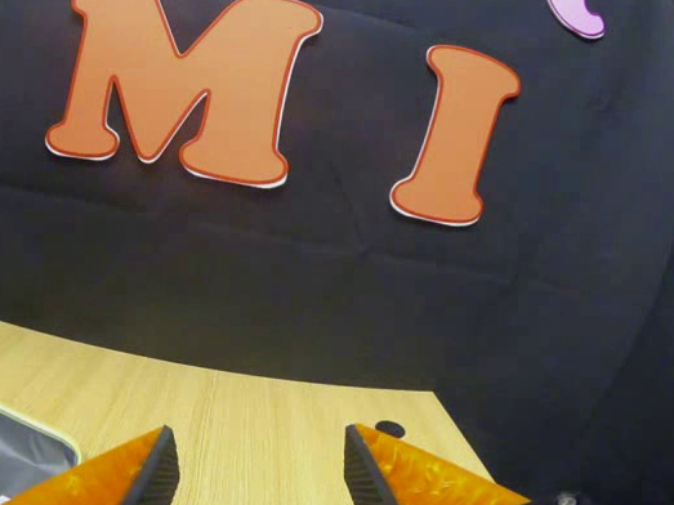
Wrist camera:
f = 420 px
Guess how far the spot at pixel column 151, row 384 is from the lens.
Maybe 0.593 m.

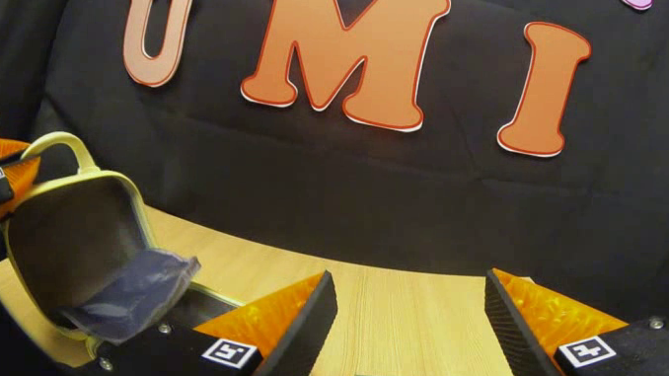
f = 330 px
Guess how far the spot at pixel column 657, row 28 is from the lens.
Maybe 0.361 m.

